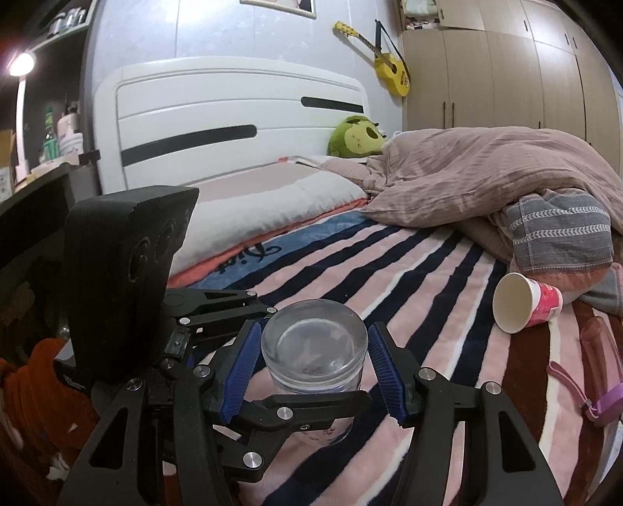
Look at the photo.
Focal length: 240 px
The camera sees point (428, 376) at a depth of 3 in.
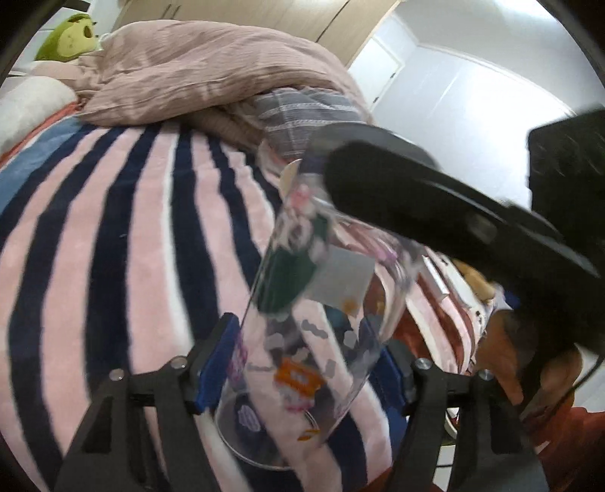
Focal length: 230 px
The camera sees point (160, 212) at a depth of 8 in.
